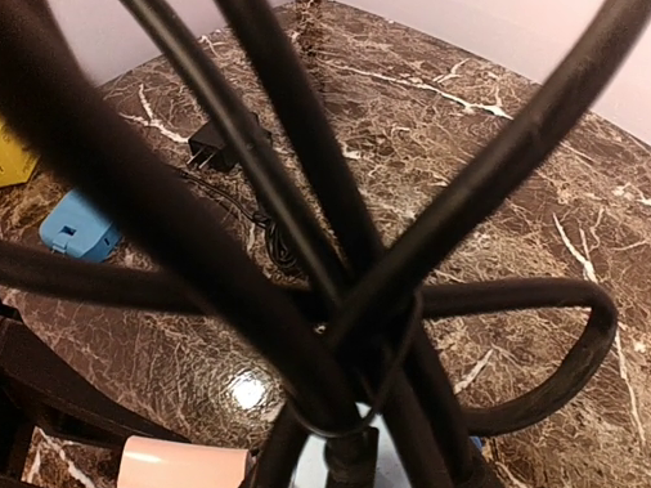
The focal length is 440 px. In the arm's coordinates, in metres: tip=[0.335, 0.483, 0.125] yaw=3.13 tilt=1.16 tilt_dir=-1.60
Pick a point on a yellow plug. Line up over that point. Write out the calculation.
Yellow plug: pixel (3, 161)
Going straight down, the gripper lands at: (371, 457)
Gap right in the image ≈ -0.322 m
Gap up in the image ≈ 0.215 m
Image right, in the arm's axes = (cos(yaw), sin(yaw)) = (cos(3.13), sin(3.13)) = (-1.000, 0.012)
Image up, in the arm's axes = (-sin(yaw), cos(yaw)) = (-0.012, -1.000)
Move = gap right × image right + gap up × image up = -0.322 × (-1.000, 0.012) + 0.215 × (-0.012, -1.000) = (0.319, -0.219) m
New position = tip + move = (0.335, 0.483) + (0.319, -0.219) = (0.654, 0.264) m
Length of the move = √(0.319² + (-0.219)²) = 0.387 m
Lined up before moving (within 0.02 m)? 0.387 ≥ 0.02, so no
